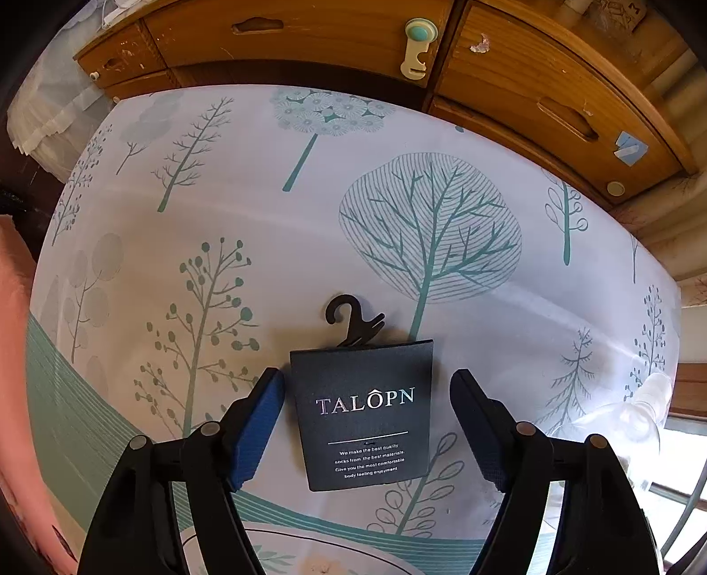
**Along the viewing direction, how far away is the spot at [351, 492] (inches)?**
roughly 4.4in

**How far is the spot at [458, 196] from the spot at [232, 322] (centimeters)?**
roughly 13.6cm

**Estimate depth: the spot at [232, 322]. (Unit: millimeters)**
roughly 127mm

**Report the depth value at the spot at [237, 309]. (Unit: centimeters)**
roughly 12.8cm

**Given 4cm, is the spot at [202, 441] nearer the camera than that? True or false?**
false

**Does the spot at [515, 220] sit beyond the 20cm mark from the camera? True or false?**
false

